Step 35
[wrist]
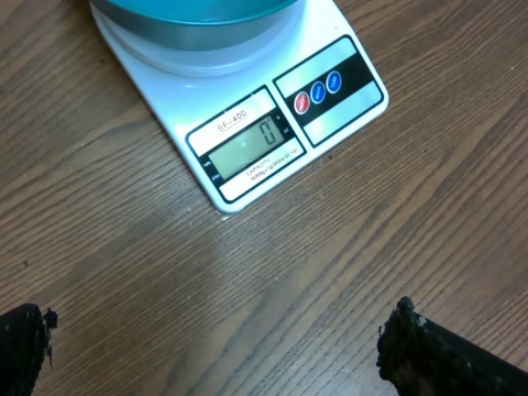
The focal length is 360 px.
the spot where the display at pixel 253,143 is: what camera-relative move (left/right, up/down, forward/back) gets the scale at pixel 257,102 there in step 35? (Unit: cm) 0.3 centimeters left / 2.8 centimeters down / 0.1 centimeters forward
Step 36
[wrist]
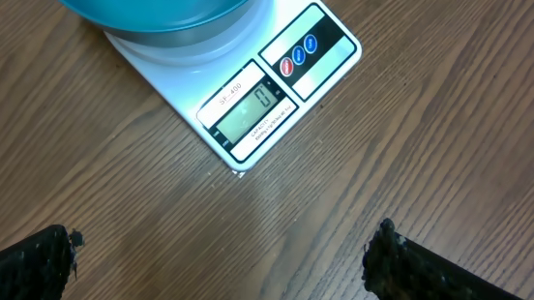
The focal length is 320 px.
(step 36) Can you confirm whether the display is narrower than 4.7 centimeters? yep
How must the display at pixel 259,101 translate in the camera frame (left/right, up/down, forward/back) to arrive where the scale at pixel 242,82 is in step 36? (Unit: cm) 1.4 centimeters left / 1.6 centimeters up / 0.0 centimeters forward
